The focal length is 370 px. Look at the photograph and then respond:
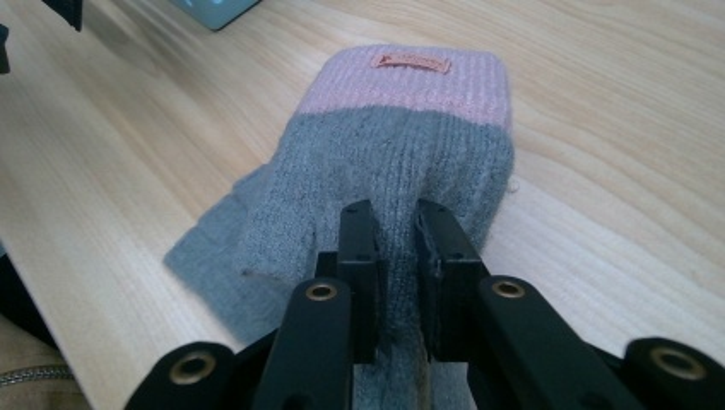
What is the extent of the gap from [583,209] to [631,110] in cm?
7.0

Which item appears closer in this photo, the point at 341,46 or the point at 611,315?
the point at 611,315

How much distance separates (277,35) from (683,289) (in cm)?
26.4

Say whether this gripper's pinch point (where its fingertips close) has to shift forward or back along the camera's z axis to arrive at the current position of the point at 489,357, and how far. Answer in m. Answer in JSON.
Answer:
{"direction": "back", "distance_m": 0.047}

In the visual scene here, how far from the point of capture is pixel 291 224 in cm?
12.3

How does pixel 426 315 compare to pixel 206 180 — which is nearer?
pixel 426 315

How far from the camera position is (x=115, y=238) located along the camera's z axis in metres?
0.196

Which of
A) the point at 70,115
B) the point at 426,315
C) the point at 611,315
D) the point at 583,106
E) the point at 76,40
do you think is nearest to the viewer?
the point at 426,315

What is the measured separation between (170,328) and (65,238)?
3.37 inches

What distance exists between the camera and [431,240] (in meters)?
0.083

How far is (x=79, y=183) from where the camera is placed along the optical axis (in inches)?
8.43

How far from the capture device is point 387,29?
24.3 cm

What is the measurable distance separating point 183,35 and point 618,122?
0.920 feet

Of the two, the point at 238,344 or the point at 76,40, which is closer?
the point at 238,344

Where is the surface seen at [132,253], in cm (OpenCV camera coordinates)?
(-11.8, 2.5, 19.1)

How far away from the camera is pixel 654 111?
0.649 feet

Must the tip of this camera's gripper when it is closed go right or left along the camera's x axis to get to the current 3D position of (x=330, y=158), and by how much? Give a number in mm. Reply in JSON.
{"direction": "left", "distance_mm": 19}

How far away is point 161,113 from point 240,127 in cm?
5.5

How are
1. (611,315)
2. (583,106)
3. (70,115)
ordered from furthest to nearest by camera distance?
(70,115), (583,106), (611,315)

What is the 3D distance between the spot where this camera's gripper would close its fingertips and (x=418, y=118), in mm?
41

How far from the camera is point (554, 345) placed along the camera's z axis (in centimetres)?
5.4

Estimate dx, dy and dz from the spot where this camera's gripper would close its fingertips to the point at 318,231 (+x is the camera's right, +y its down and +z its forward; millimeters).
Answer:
(-23, 2, 8)

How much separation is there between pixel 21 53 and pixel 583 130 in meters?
0.380

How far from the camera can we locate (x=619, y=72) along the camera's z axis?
21.1 cm

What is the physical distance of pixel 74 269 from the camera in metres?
0.191

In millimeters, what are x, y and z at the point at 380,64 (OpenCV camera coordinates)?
(8, -62, 164)

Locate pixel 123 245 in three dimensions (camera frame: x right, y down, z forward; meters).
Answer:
(-0.125, 0.021, 0.193)
